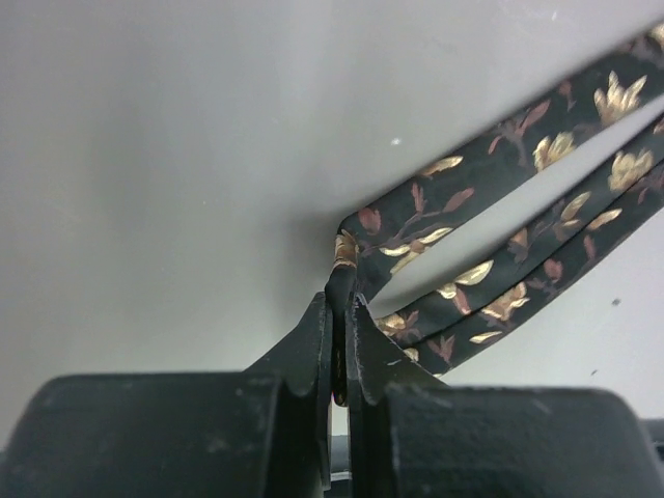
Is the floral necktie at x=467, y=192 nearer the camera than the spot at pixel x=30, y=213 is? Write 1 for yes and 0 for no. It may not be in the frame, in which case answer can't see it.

0

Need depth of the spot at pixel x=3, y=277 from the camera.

13.4 centimeters

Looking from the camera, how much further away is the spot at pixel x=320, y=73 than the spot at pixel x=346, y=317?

3.3 centimeters

